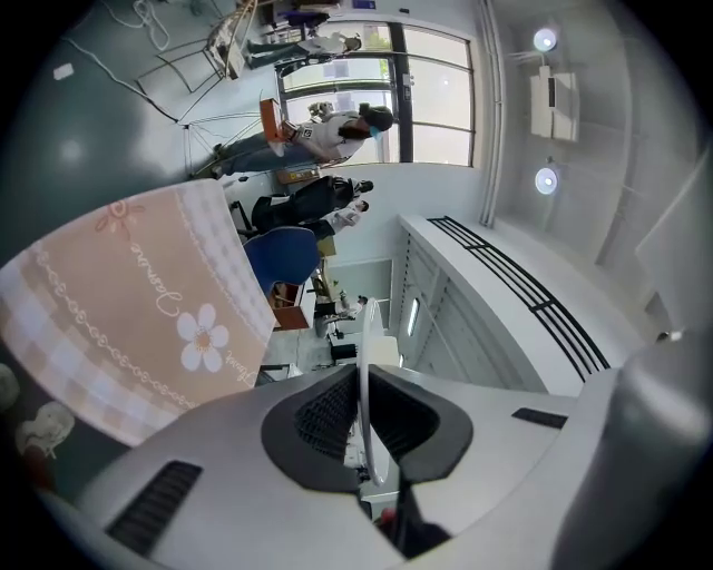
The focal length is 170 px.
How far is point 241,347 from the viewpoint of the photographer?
455 millimetres

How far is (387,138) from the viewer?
2.890 meters

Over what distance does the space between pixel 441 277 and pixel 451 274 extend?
1.550 ft

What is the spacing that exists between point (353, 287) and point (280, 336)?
2.755m

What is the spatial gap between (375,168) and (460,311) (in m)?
3.136

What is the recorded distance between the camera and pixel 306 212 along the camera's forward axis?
1.126m

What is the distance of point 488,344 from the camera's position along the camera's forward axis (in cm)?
165.3

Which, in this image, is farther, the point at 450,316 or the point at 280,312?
the point at 450,316

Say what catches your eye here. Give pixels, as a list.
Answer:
- flowered cloth (135, 300)

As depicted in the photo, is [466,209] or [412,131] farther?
[466,209]

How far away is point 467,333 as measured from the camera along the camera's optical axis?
208.8cm

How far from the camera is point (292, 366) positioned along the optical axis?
120.0 centimetres

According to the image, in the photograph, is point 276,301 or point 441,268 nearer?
point 276,301

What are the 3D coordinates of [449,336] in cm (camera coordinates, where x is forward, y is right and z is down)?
(258.3, 155.5, 91.1)

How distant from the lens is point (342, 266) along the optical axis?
4409 mm

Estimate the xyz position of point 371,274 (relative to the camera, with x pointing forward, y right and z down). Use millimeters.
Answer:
(4662, 377, -252)

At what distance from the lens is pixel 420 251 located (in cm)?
341.6

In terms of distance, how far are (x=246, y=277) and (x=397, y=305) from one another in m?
5.184
